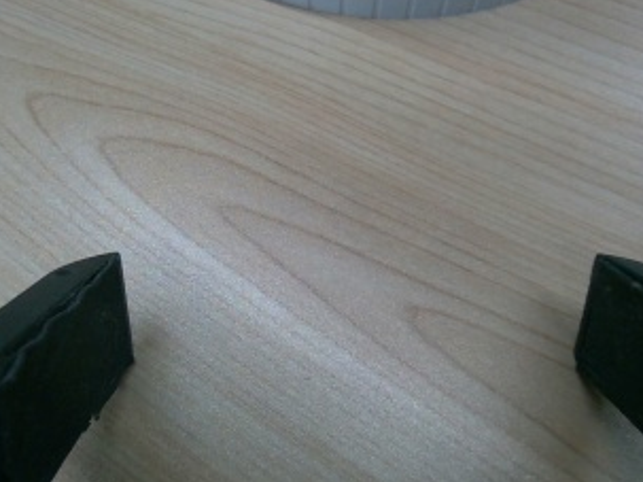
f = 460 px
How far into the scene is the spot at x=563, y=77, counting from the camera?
5.2 inches
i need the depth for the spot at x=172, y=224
4.3 inches
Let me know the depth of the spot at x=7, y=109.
4.9 inches
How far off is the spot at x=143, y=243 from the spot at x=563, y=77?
4.8 inches
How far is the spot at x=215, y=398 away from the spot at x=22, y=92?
4.0 inches
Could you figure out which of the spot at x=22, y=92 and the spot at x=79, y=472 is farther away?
the spot at x=22, y=92
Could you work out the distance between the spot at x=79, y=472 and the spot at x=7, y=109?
3.9 inches
